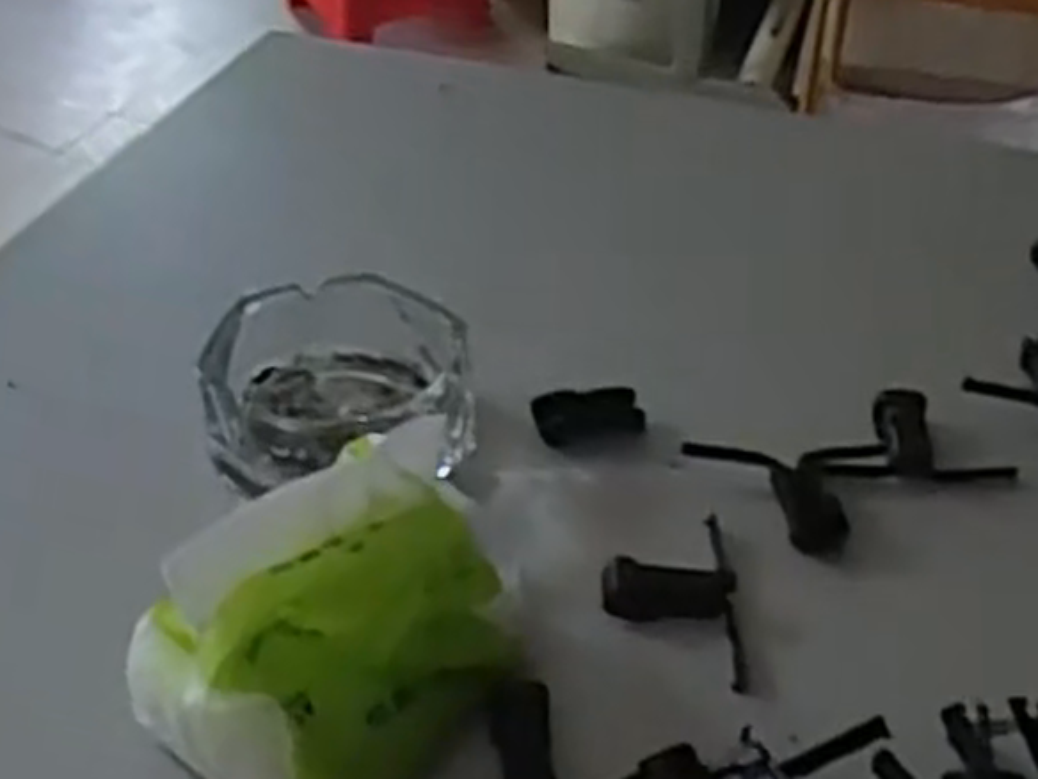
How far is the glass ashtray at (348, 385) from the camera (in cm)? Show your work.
Endpoints: (197, 384), (470, 384)
True span: about 11.7 cm
Span in pixels = 470 - 197 = 273 px
Focal length: about 1410 px
Distance = focal length * true span / span in pixels = 1410 * 11.7 / 273 = 60.4 cm
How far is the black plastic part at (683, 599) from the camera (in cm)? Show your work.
Endpoints: (604, 567), (745, 691)
True span: about 7.0 cm
Span in pixels = sqrt((745 - 604)^2 + (691 - 567)^2) = 188 px
Distance = focal length * true span / span in pixels = 1410 * 7.0 / 188 = 52.5 cm
